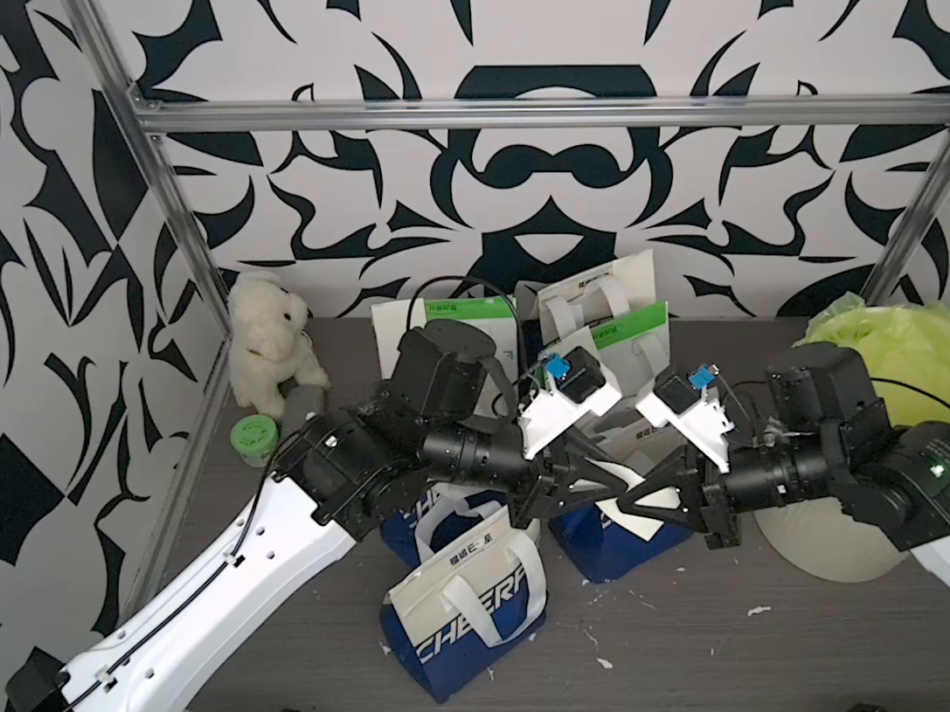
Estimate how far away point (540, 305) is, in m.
0.903
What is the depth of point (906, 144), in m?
1.028
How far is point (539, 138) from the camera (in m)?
1.015
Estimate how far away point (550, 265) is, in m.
1.184
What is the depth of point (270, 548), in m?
0.425
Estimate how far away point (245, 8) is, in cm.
86.3
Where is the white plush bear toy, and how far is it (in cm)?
(271, 343), 97.9 cm
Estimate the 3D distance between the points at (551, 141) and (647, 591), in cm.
68.5
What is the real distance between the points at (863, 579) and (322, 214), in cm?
100.2
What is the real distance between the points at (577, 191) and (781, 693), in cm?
78.6
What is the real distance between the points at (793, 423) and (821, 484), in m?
0.054
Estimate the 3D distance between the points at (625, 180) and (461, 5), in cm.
36.3
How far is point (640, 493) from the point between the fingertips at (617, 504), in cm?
3.0
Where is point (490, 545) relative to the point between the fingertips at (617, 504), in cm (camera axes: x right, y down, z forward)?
-11.9, 6.0, 9.6
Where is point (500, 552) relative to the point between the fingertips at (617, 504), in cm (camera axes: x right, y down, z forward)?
-11.0, 7.1, 11.1
